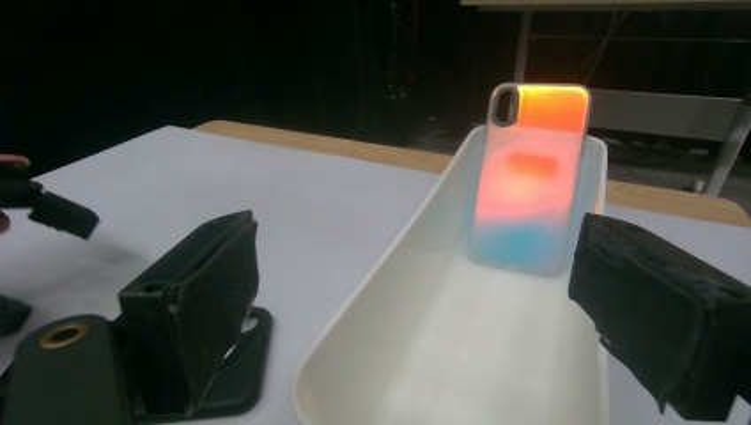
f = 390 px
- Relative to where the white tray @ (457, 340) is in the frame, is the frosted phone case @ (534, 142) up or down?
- Up
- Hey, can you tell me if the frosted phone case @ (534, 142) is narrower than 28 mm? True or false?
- False
